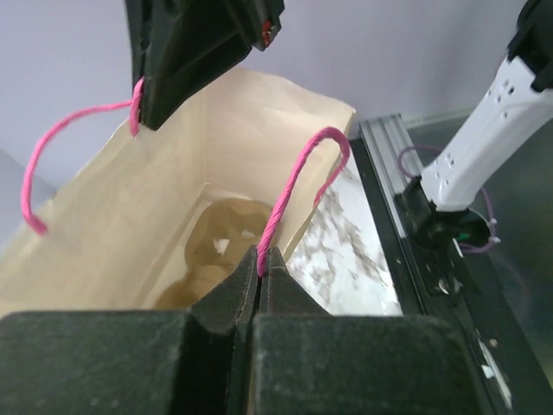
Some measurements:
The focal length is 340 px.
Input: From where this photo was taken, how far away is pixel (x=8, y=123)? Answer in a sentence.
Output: The distance between the lens and pixel (x=8, y=123) is 26 inches.
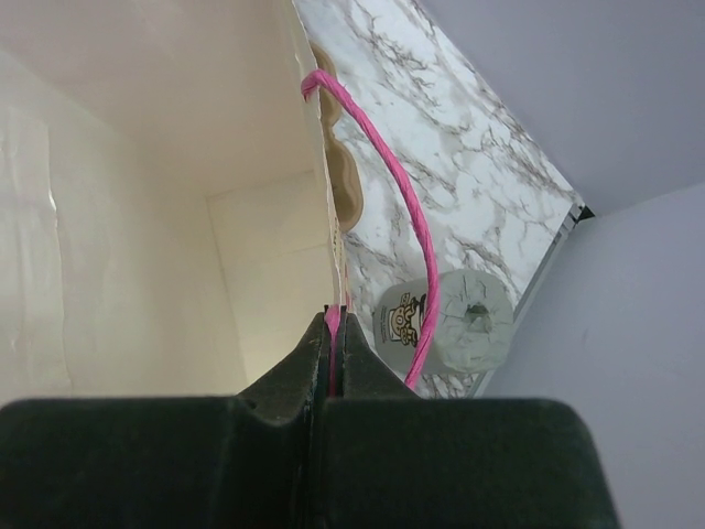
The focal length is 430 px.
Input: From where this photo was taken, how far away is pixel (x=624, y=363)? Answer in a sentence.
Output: The distance between the lens and pixel (x=624, y=363) is 18 inches.
